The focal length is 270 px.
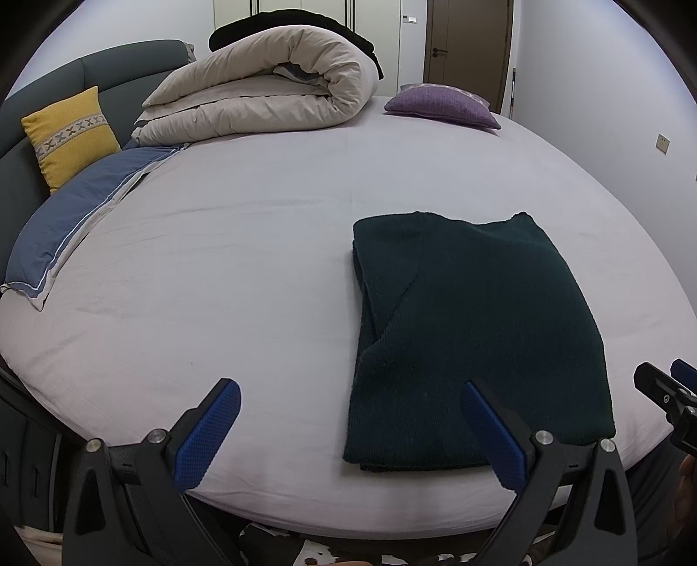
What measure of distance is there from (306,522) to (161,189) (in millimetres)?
703

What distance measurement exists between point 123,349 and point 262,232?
0.23 meters

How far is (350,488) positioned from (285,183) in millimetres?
448

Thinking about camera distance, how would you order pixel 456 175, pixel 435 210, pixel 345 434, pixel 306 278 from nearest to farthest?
pixel 345 434 < pixel 306 278 < pixel 435 210 < pixel 456 175

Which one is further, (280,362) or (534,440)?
(280,362)

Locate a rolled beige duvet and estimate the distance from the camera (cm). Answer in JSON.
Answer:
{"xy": [261, 104], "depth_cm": 62.0}

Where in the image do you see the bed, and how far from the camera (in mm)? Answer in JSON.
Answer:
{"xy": [270, 243], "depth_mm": 318}

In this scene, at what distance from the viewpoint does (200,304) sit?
257mm

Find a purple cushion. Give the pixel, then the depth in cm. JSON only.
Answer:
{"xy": [440, 104], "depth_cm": 73.5}

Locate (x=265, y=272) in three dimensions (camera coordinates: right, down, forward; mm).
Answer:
(-93, -32, 285)

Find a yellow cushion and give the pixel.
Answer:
(70, 130)

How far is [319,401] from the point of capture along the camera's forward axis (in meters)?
0.20

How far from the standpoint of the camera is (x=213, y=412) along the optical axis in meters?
0.08

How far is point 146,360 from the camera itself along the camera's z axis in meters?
0.21

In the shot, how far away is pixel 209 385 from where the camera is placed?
0.657 feet

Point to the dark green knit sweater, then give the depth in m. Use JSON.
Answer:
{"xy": [474, 330], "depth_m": 0.175}

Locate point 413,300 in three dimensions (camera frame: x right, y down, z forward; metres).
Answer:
(0.047, -0.001, 0.192)

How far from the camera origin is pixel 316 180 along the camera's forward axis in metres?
0.43

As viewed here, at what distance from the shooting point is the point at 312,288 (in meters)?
0.27

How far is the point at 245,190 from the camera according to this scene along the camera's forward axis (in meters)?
0.42

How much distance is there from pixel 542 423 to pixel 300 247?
0.30m

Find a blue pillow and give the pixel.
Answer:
[65,235]

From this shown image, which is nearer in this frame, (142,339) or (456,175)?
(142,339)
